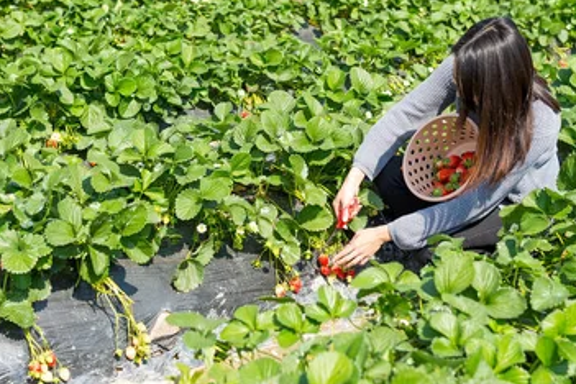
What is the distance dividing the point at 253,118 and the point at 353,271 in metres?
0.65

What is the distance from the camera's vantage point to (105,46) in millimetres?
4069

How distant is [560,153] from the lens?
3588 millimetres

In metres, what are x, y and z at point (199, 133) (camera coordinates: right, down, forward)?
(-0.31, -0.20, 3.10)

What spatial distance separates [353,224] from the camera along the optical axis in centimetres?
300

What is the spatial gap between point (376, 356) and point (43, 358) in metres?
1.02

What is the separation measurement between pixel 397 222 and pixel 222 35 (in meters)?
2.56

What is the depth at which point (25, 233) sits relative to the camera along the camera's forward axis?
2.41 m

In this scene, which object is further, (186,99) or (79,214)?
(186,99)

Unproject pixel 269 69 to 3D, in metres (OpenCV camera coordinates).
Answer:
(-0.08, -0.55, 4.01)

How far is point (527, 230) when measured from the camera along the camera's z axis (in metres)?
2.42

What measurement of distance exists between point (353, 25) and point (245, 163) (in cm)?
304

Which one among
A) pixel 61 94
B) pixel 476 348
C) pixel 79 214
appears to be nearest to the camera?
pixel 476 348

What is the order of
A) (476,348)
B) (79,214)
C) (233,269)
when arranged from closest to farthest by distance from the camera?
(476,348)
(79,214)
(233,269)

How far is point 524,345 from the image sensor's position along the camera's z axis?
1.90m

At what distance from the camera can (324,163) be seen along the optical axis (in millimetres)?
2967

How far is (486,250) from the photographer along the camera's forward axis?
2.97m

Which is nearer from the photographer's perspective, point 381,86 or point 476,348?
point 476,348

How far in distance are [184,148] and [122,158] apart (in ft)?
0.63

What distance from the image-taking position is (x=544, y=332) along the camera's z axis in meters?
1.93

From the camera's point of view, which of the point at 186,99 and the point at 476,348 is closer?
the point at 476,348

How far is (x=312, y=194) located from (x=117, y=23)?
2265 mm

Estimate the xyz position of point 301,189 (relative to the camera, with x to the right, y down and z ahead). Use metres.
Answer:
(0.04, -0.01, 3.00)
